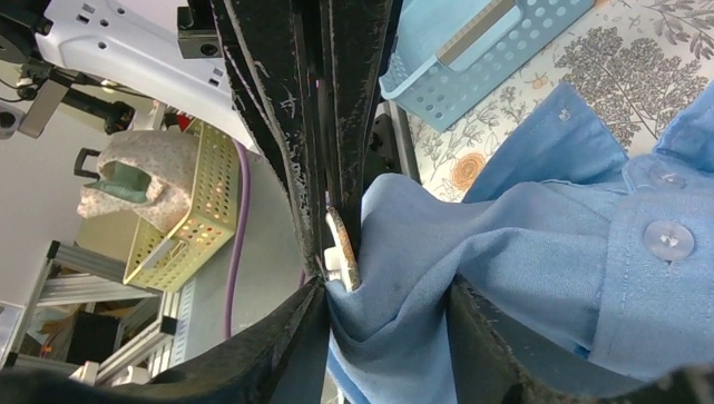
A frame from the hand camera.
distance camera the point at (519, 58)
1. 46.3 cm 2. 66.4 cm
1.
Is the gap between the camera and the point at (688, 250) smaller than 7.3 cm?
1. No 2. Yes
1.
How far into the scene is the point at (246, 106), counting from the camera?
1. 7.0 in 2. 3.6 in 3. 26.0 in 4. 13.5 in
1.
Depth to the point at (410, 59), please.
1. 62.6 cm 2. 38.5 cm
1.
